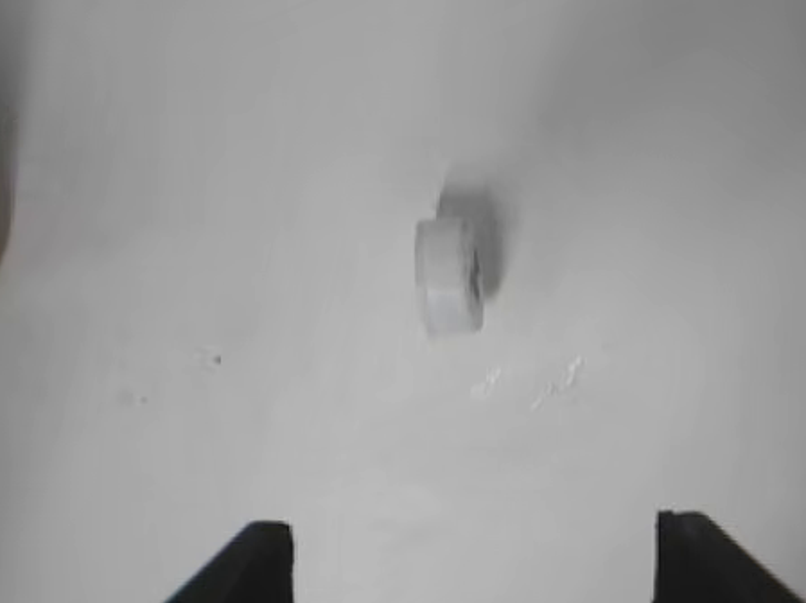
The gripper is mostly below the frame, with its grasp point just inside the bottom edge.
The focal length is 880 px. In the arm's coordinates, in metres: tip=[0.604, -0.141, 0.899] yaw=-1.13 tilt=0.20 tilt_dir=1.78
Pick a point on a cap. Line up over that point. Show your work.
Cap: at (449, 279)
Where the gripper would land: (555, 322)
Offset right in the image ≈ -0.023 m
Offset up in the image ≈ 0.017 m
Image right, in the arm's axes = (cos(yaw), sin(yaw)) = (cos(-1.13), sin(-1.13)) = (0.427, -0.904)
Image up, in the arm's axes = (-sin(yaw), cos(yaw)) = (0.904, 0.427)
Move = offset right * image right + offset up * image up = -0.023 * (0.427, -0.904) + 0.017 * (0.904, 0.427) = (0.006, 0.028) m
New position = tip + move = (0.604, -0.141) + (0.006, 0.028) = (0.610, -0.113) m
Length of the move = sqrt(0.006^2 + 0.028^2) = 0.029 m
Lined up already (within 0.02 m)? 0.029 >= 0.02, so no
